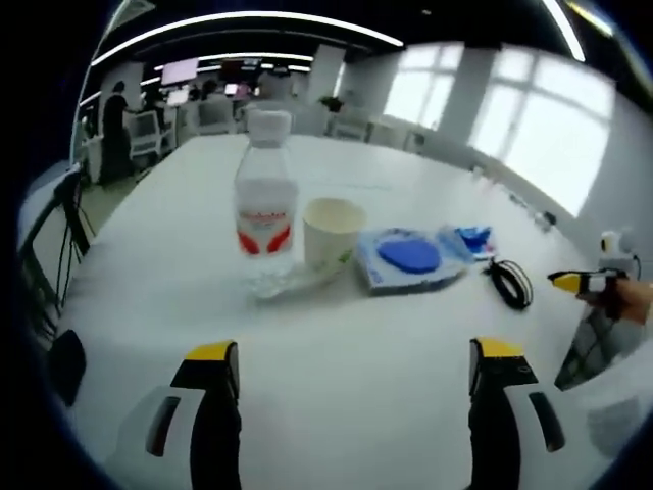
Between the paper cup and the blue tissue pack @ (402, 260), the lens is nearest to the paper cup.
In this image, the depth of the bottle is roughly 147 mm.
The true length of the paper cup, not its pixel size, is 86 mm.
